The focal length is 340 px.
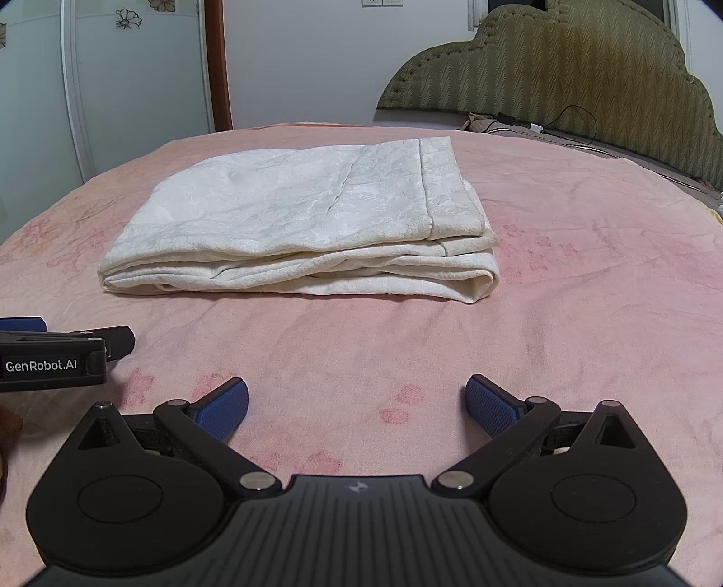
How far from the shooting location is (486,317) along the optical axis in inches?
7.39

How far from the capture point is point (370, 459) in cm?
12.5

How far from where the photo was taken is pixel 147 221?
0.740ft

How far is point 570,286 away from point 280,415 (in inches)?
8.02

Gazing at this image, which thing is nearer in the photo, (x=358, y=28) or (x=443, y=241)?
(x=443, y=241)

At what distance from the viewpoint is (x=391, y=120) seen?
1329 millimetres

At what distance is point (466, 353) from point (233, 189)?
0.776ft

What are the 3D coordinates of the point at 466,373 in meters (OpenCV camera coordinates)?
(0.051, 0.033, 0.158)

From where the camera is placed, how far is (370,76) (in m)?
1.217

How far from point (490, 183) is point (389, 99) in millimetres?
1152

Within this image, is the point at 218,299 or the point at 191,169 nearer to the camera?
the point at 218,299

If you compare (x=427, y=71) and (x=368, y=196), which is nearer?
(x=368, y=196)

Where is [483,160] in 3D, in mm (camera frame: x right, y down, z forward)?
(176, -211, 438)

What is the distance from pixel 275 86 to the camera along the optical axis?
4.283 feet

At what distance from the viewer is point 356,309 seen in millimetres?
195

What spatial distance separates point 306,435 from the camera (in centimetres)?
13.4

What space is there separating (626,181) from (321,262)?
1.851 feet
